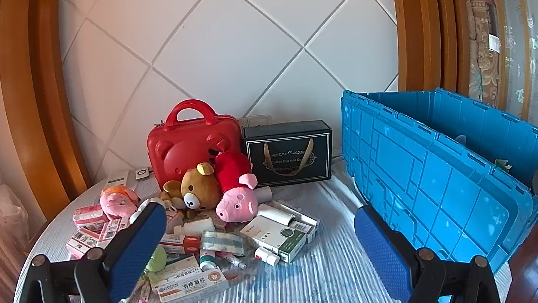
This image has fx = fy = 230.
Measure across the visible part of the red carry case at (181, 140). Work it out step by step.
Real size ≈ 28.5 cm
Endpoints: (149, 157), (232, 116)
Size in the image = √((232 − 149)² + (157 − 116)²) = 93 px
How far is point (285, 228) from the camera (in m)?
0.510
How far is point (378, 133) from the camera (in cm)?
42.1
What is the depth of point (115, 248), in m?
0.070
